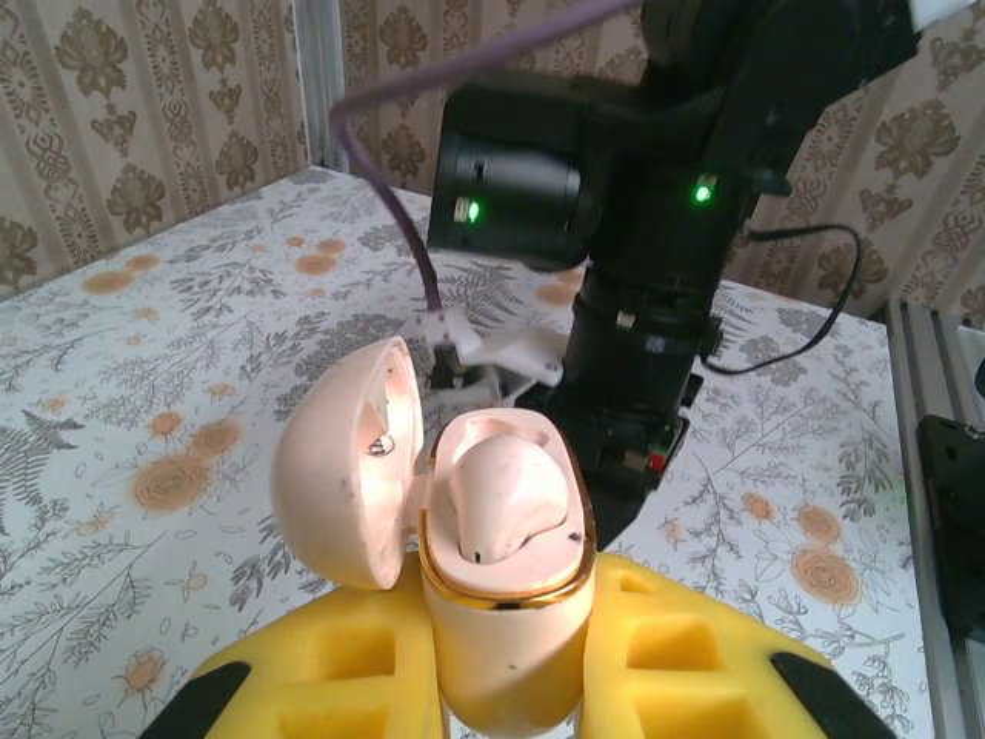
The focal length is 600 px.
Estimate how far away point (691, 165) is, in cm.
21.7
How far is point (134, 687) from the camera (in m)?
0.274
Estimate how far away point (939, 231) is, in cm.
58.7
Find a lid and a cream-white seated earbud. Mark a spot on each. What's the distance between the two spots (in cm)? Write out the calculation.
Lid: pixel (350, 445), depth ~ 6.7 cm
Cream-white seated earbud: pixel (508, 485), depth ~ 6.8 cm
Offset across the image ~ 1.8 cm
Depth offset = 6.8 - 6.7 = 0.1 cm
Total distance = sqrt(offset across the image**2 + depth offset**2) = sqrt(1.8**2 + 0.1**2) = 1.8 cm
